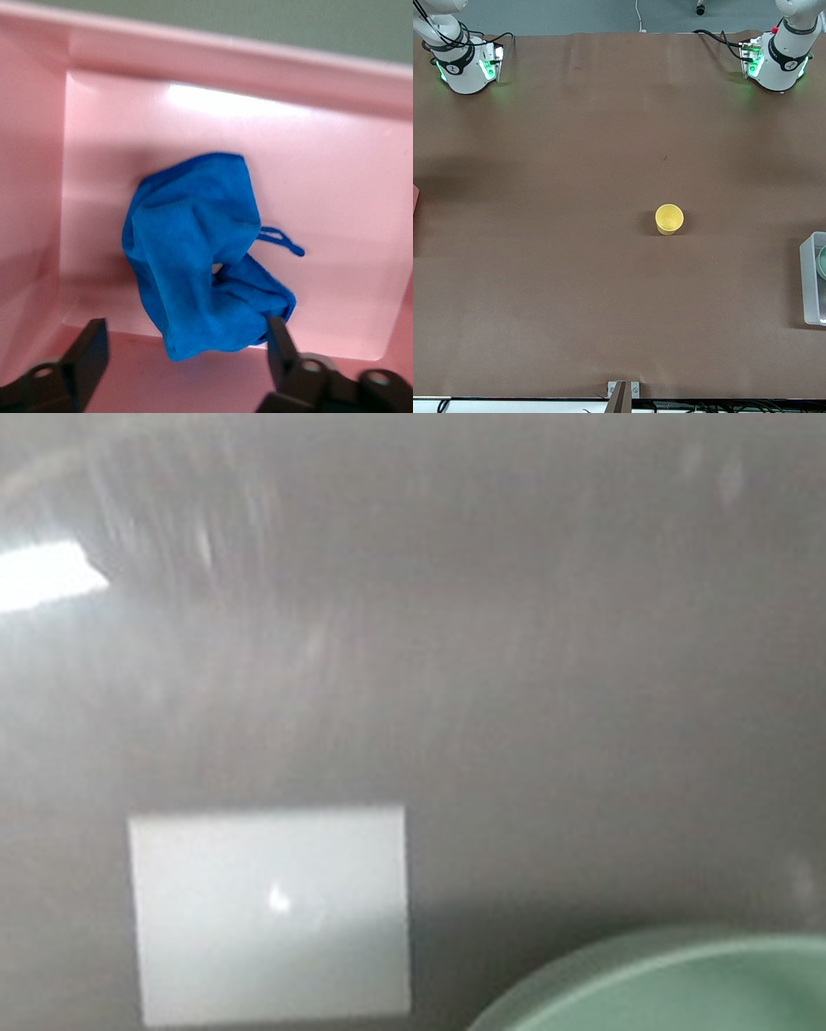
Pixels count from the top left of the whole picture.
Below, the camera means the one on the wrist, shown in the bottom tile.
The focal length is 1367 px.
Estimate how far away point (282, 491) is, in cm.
21.8
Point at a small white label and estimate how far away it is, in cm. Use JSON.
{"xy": [268, 917], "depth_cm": 23.1}
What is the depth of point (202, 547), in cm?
21.9
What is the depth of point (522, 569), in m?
0.224
